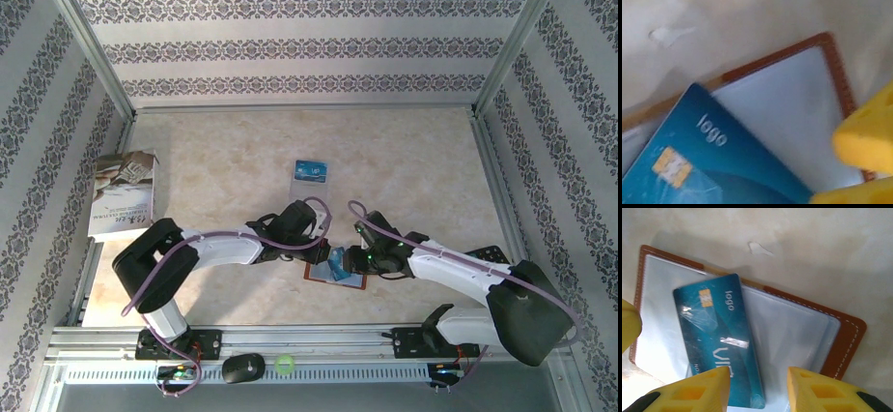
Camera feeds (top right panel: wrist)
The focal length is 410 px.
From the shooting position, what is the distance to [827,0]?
185 mm

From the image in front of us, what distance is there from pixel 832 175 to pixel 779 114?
3.8cm

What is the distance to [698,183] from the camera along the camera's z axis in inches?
4.94

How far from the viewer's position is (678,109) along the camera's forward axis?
123 millimetres

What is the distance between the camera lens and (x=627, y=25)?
0.125 metres

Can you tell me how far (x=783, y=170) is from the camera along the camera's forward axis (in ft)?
0.486

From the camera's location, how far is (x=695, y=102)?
127 mm

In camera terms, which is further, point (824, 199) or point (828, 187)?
point (828, 187)

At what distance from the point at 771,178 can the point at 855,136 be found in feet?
0.119

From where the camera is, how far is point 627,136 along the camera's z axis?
0.118 meters

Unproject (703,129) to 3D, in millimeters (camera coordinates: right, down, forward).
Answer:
(-17, 9, 128)

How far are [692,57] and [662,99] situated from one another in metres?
0.019

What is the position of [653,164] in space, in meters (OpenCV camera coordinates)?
(-0.030, 0.018, 0.117)

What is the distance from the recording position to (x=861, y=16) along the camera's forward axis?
199mm

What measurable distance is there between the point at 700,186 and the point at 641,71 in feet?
0.133

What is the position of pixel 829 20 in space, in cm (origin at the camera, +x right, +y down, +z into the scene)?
(3.0, -3.5, 18.5)

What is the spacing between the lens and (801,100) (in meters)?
0.170

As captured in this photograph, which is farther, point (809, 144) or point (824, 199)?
point (809, 144)

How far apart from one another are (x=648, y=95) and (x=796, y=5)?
0.253 ft

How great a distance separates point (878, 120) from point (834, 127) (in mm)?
32
